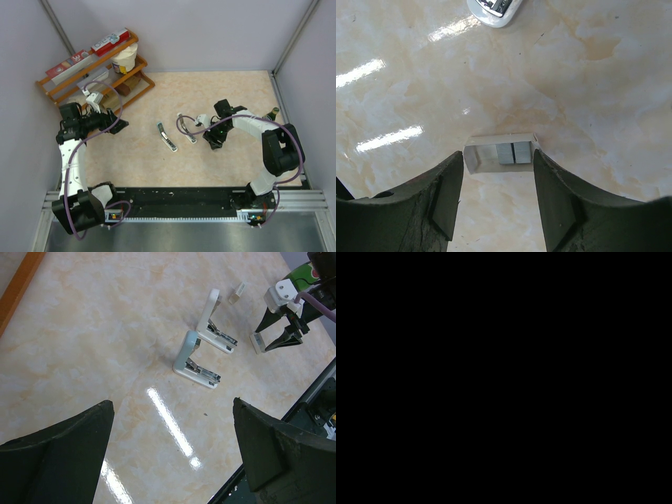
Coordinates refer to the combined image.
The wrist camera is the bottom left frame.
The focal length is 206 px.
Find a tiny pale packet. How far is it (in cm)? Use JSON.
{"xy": [240, 291], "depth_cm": 52.1}
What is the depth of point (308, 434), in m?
0.083
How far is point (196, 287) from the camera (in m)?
0.500
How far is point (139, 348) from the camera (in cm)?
39.2
